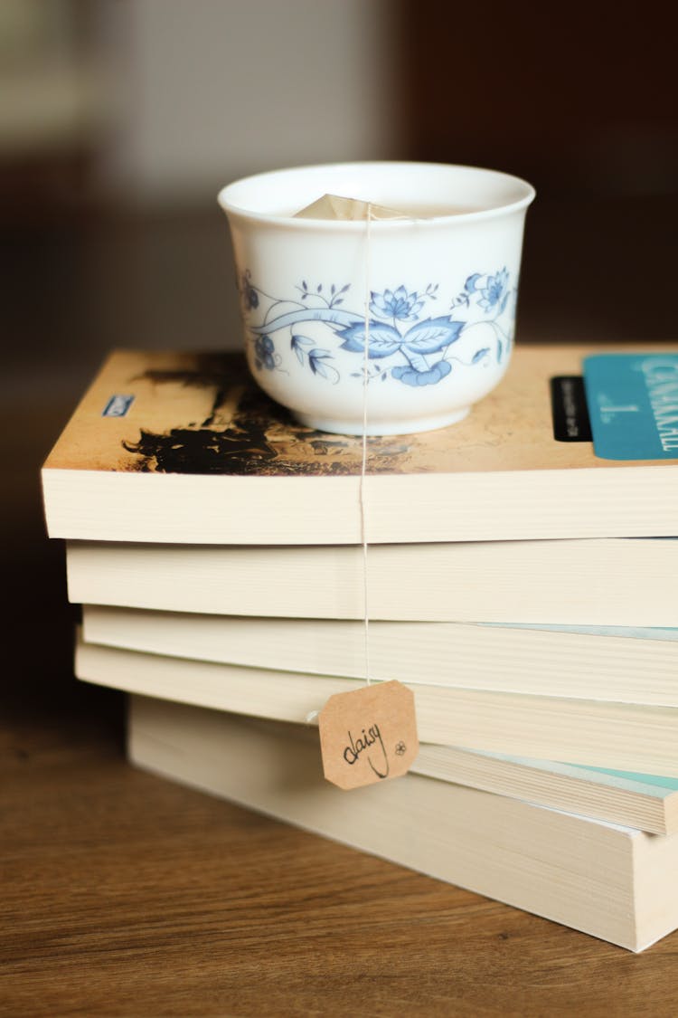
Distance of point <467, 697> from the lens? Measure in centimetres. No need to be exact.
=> The camera is 48cm from point <467, 697>.
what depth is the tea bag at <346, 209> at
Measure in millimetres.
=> Maybe 488mm.
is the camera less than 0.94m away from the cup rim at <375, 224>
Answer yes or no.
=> yes
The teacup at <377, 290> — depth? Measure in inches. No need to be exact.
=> The camera is 19in from the teacup at <377, 290>.
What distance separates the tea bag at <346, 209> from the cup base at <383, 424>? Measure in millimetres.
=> Just about 59mm.
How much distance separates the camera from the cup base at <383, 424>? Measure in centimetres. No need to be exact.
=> The camera is 50cm from the cup base at <383, 424>.
